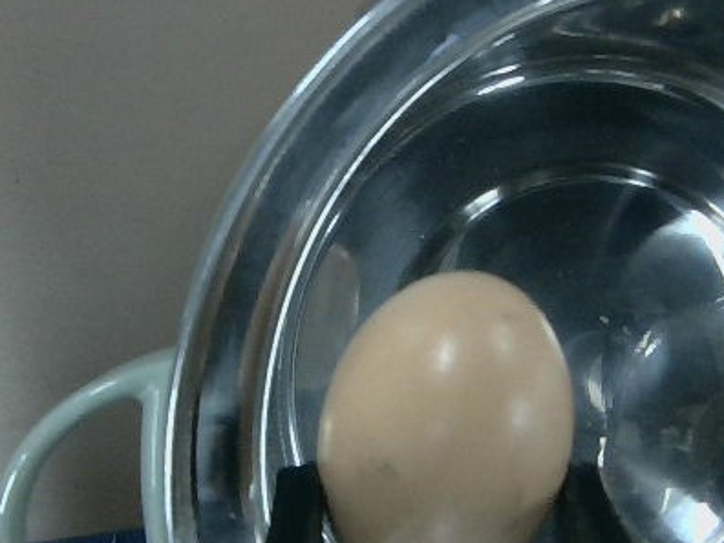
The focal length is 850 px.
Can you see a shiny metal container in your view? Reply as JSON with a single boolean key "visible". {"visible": true}
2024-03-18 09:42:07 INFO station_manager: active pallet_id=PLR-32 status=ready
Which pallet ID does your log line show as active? PLR-32
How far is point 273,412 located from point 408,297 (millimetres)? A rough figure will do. 43
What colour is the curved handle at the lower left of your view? The handle is pale green.
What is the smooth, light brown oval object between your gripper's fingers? An egg
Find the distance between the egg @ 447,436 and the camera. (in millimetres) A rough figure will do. 144
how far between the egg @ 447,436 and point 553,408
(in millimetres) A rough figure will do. 20
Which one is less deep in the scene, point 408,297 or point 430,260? point 408,297
